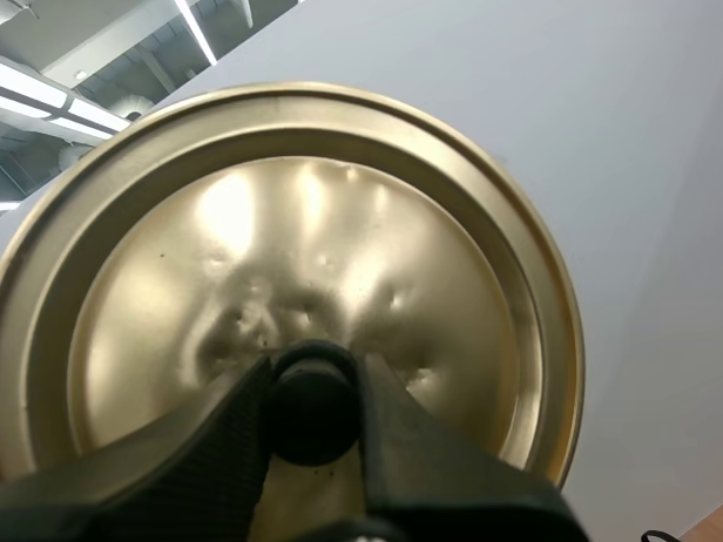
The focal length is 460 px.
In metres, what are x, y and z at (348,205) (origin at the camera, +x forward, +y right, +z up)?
(0.169, -0.005, 0.024)

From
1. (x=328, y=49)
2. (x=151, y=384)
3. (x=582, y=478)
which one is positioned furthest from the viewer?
(x=582, y=478)

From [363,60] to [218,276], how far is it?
333mm

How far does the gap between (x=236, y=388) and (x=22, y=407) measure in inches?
3.69

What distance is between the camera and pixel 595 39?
45.0cm

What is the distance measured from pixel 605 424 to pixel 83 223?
23.09 inches

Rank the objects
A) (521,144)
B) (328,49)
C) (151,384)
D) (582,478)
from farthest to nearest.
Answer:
(582,478), (521,144), (328,49), (151,384)

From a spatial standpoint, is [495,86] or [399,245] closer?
[399,245]

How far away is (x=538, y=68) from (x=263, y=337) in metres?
0.420

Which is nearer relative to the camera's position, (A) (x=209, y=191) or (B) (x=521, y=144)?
(A) (x=209, y=191)

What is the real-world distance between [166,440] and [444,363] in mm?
111

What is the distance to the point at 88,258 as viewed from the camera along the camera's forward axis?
0.155m

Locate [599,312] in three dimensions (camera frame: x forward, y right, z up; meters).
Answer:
(0.513, 0.270, -0.047)

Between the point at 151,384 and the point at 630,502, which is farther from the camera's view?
the point at 630,502

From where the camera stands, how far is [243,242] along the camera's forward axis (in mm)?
163

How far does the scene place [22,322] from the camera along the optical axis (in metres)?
0.147

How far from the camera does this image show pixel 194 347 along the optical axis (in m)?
0.157

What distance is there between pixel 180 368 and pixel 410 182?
10.6cm

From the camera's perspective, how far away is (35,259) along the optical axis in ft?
0.488

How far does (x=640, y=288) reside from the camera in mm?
516

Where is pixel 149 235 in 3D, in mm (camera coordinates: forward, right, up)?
(162, -75, 13)

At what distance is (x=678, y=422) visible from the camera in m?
0.561

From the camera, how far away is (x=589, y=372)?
0.527 metres
